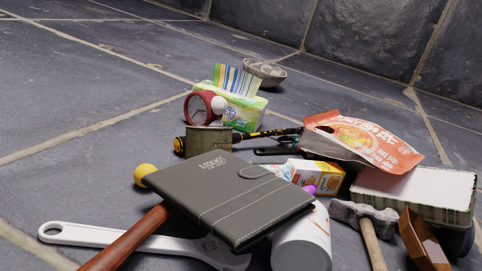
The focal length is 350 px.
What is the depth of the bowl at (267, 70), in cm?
134.4
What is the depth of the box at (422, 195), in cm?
65.8
